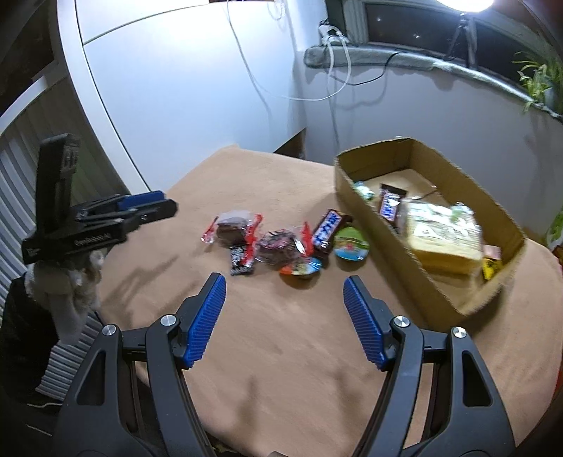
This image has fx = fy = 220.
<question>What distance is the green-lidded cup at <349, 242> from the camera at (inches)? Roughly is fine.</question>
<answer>9</answer>
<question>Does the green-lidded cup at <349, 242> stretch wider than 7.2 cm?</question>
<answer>no</answer>
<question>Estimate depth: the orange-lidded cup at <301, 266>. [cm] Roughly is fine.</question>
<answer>23</answer>
